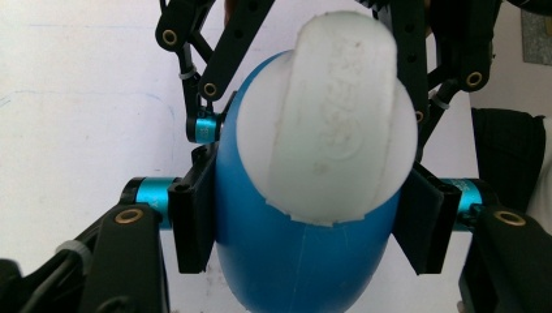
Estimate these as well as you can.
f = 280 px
Depth-wise, of the spot at x=95, y=202 and the cap at x=328, y=111, the nearer is the cap at x=328, y=111.
Between the blue shoulder at x=306, y=261 and the spot at x=35, y=163, the one more in the foreground is the blue shoulder at x=306, y=261.
In this image, the depth of the spot at x=370, y=63 is roughly 5.8 centimeters.
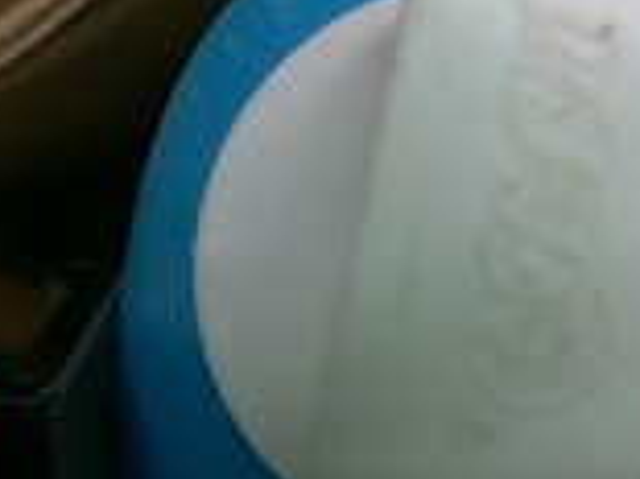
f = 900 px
Depth-wise, of the white cap at x=489, y=291 and the spot at x=183, y=278, the nearer is the white cap at x=489, y=291.
Between the spot at x=394, y=398 and the spot at x=117, y=43, the one more in the foreground is the spot at x=394, y=398.
In this image, the depth of the spot at x=315, y=241 is roughly 6.6 centimeters.
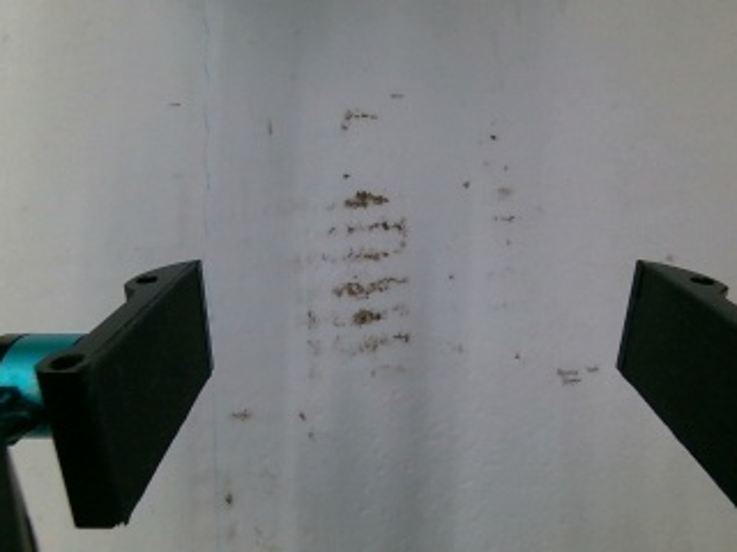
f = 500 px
Between the spot at x=669, y=403 and the spot at x=335, y=424, the one more in the foreground is the spot at x=669, y=403.
In this image, the depth of the smears at x=367, y=288 is roughly 19.4 centimeters.
